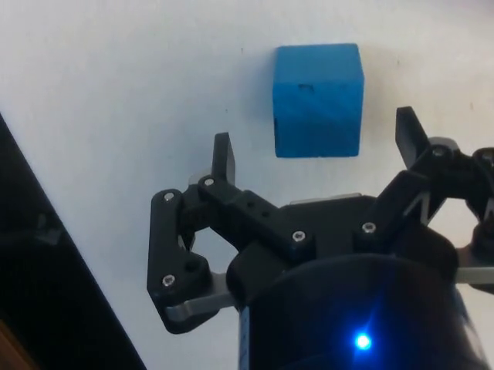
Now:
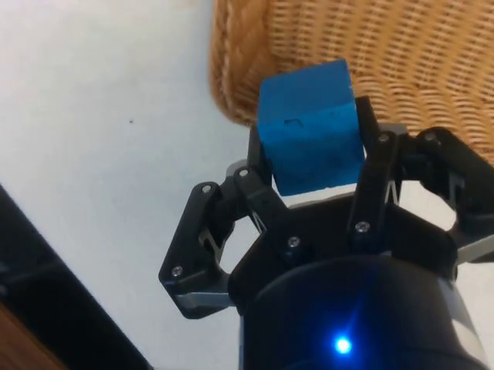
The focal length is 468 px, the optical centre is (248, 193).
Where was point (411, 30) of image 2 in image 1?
out of view
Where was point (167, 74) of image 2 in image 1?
out of view
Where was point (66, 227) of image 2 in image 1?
[64, 149]
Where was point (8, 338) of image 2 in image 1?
out of view
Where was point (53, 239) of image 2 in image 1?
[42, 166]
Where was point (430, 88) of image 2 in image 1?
out of view
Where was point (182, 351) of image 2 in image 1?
[186, 344]
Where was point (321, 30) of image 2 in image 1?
out of view
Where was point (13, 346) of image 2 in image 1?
out of view
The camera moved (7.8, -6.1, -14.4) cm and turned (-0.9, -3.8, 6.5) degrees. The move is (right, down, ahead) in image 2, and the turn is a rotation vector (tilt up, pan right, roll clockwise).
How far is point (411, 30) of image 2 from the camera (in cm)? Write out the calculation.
Match in image 1: out of view, so can't triangulate
Depth by eye: about 32.8 cm
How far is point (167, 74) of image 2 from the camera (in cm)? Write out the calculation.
Match in image 1: out of view, so can't triangulate
Depth by eye: about 38.1 cm
